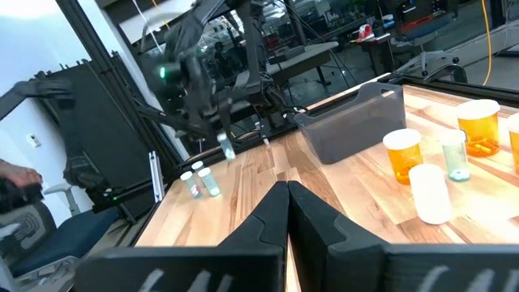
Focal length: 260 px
(1) How far to go forward till I'm level with the grey bin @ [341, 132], in centimeters?
Solution: Looks like 35.1 centimeters.
(2) How far do I need to slide sideways to line up with the grey bin, in centimeters?
Solution: 12.4 centimeters right, more or less.
